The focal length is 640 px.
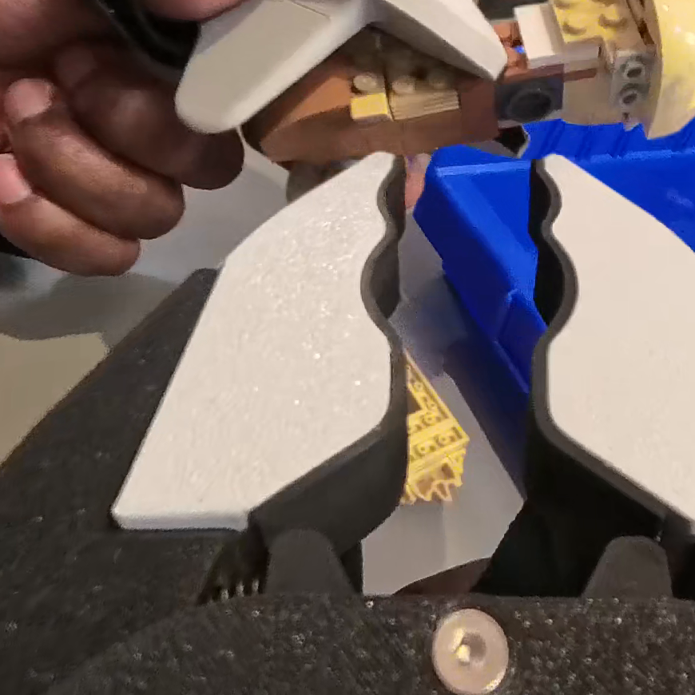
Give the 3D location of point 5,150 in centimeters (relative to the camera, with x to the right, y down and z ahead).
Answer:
(-9.4, -5.8, 19.4)

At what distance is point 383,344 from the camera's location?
84 millimetres

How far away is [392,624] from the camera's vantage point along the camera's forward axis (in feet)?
0.190

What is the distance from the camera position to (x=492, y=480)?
0.223 meters

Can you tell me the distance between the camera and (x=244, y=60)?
136 mm

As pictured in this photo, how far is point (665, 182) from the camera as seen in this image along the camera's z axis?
30.2cm

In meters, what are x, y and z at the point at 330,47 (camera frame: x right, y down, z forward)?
(-0.004, -0.065, 0.131)

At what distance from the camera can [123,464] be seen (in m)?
0.077

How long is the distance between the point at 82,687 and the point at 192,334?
4.1cm

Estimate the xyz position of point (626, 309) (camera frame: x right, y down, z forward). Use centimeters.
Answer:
(3.8, -0.6, 8.4)

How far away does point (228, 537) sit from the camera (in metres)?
0.071

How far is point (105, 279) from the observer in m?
0.241

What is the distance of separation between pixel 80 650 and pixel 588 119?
138mm

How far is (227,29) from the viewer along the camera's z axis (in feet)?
0.461
